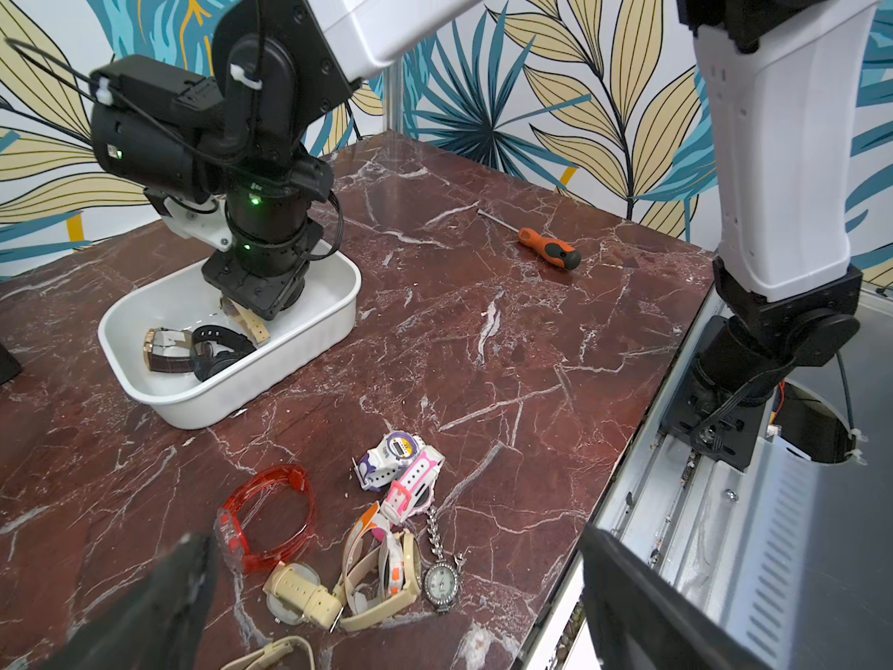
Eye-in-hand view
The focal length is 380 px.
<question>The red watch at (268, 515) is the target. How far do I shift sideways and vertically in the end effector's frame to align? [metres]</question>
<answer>0.108 m to the left / 0.181 m down.</answer>
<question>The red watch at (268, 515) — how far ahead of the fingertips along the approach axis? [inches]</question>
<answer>6.0 in.</answer>
